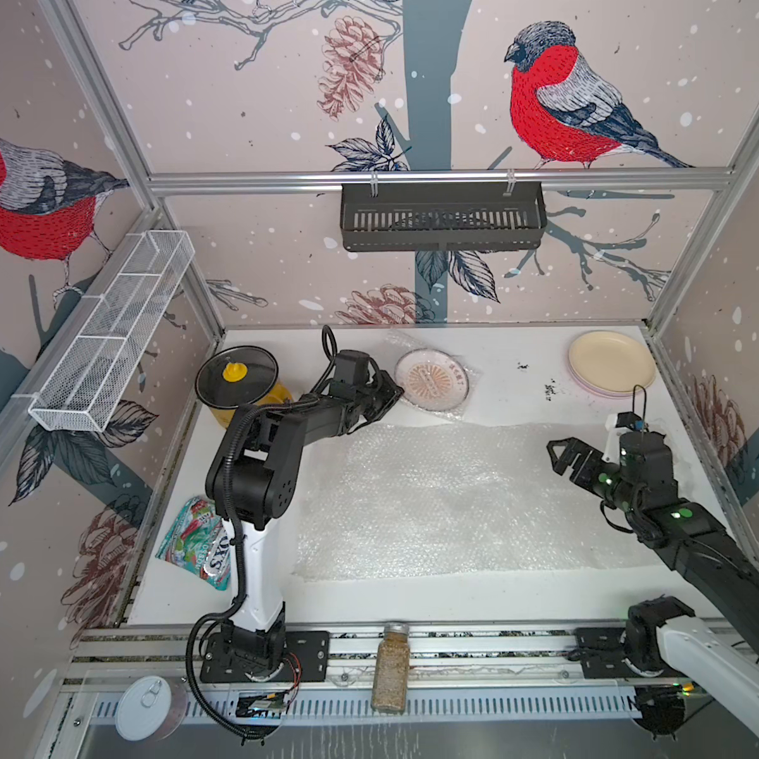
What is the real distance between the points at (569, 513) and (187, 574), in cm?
71.6
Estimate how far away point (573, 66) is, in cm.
82.8
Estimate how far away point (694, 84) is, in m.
0.831
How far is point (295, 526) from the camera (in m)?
0.869
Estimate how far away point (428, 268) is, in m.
1.156
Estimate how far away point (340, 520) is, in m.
0.880
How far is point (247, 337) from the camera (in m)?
1.244
